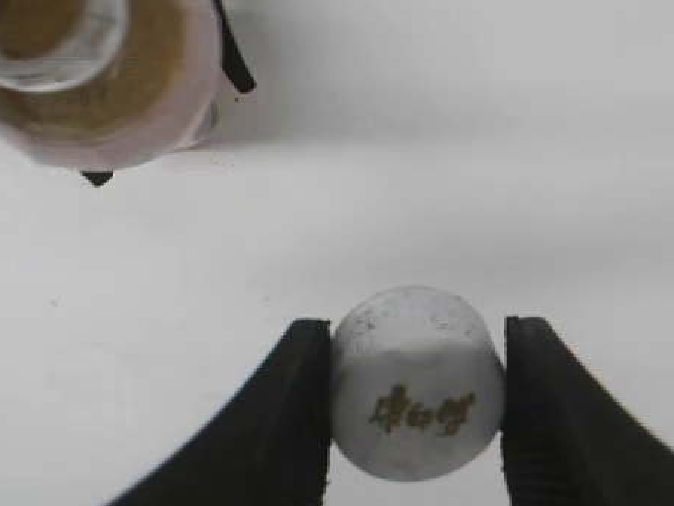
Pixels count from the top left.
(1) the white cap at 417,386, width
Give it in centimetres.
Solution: 2.6 centimetres
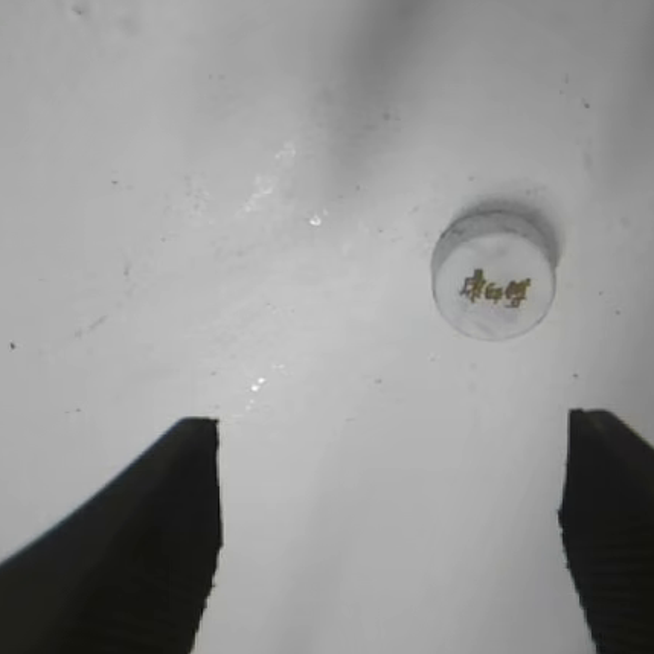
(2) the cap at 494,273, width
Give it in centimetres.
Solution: 2.8 centimetres
